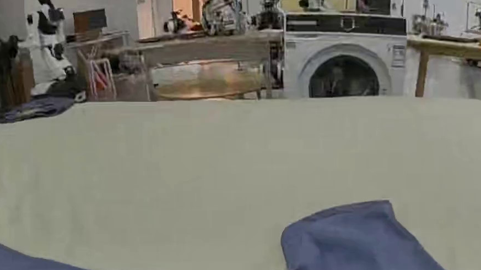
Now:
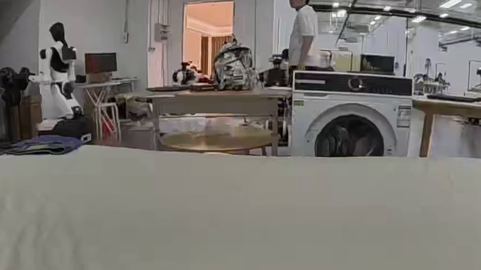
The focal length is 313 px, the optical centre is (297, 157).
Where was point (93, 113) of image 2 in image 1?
[86, 70]
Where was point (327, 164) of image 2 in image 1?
[320, 106]
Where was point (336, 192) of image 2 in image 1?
[329, 134]
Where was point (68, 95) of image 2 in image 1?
[59, 57]
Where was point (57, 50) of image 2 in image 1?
[43, 13]
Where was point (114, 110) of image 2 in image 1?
[106, 65]
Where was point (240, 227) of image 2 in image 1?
[232, 173]
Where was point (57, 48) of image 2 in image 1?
[43, 11]
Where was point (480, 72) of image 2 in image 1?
[478, 14]
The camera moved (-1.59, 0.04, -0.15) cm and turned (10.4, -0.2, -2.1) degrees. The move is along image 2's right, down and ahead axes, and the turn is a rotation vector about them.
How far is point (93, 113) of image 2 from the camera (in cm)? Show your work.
In image 1: (86, 70)
Lens distortion: too large to triangulate
Depth by eye: about 373.1 cm
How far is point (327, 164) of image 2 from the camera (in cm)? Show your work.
In image 1: (320, 106)
Lens distortion: small
Without the rotation = (320, 106) rotated by (-10.4, 0.2, 2.1) degrees = (322, 164)
Disparity in x = 322 - 327 = -5 px, too small to triangulate
Depth by eye: about 94.2 cm
